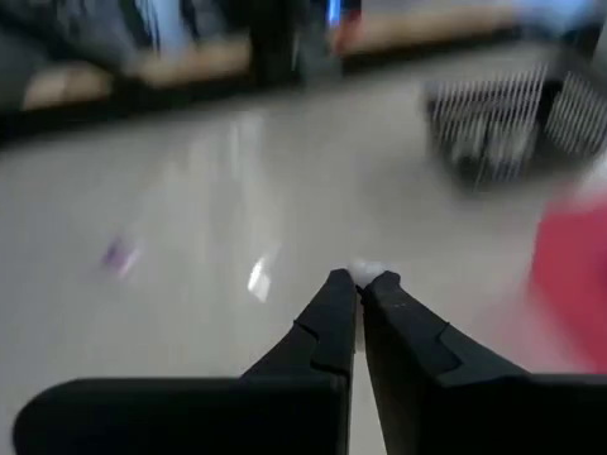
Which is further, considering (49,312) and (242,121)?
(242,121)

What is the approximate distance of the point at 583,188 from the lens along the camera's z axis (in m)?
0.349

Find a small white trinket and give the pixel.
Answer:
[367, 268]

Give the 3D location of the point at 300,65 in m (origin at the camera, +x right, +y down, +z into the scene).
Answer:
(-0.003, -0.203, 0.512)

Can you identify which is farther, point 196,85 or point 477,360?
point 196,85

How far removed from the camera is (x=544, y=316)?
0.279 m

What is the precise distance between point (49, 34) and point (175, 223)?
321 millimetres

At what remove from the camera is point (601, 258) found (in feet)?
0.984

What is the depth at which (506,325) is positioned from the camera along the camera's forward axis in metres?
0.279

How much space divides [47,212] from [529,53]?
1.919 ft

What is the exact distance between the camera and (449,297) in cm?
29.9

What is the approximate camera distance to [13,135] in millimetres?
517

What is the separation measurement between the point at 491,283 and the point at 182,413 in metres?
0.309

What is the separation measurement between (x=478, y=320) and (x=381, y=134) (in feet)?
0.745

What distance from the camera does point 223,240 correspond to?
0.365 meters

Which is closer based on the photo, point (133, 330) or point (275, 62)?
point (133, 330)

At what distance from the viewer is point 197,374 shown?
0.944 ft

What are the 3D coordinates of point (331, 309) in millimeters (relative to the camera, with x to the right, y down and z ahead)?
(6, 16, 82)
